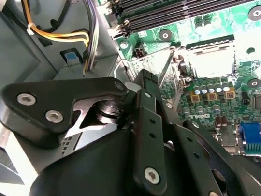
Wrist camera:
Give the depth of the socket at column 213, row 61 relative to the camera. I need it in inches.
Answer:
7.1
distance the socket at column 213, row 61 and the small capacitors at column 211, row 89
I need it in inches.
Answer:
1.4
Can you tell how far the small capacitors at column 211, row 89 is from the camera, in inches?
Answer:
8.0
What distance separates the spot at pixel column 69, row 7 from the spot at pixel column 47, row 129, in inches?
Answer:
6.5
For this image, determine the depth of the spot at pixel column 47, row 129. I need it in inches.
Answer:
2.7
